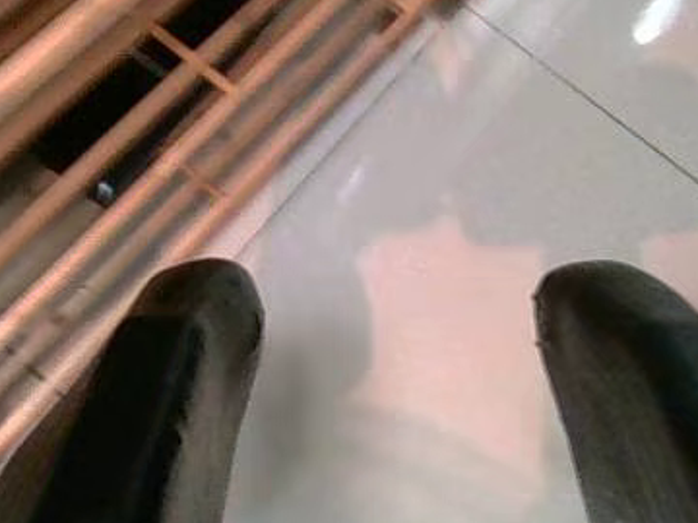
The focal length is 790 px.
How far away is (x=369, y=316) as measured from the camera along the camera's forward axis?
752 millimetres

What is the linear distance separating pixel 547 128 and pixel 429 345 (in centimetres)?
26.7

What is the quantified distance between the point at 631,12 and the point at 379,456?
559 mm

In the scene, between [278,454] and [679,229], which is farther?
[679,229]

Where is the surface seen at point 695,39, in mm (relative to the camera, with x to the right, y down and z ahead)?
(389, -250, 877)

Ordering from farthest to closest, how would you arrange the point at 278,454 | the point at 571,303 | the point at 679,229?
the point at 679,229
the point at 278,454
the point at 571,303

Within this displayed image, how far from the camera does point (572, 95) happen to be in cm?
84.1

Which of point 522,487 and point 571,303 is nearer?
point 571,303

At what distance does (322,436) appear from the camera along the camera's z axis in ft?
2.36

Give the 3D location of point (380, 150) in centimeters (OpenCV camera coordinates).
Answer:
(3.2, -11.2, 79.2)

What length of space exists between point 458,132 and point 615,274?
28.83 inches

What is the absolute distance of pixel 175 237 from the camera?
0.74 meters

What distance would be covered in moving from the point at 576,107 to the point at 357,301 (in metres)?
0.32

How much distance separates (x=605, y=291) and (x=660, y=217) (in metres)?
0.79

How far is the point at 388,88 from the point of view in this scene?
806 mm

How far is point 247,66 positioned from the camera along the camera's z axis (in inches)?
23.68

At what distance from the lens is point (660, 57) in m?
0.87

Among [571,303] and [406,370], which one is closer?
[571,303]

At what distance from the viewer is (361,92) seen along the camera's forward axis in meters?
0.80

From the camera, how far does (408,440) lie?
0.73 m

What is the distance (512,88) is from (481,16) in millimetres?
88

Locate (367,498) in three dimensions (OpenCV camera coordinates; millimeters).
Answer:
(16, 209, 712)

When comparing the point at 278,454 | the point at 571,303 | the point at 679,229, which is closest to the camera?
the point at 571,303
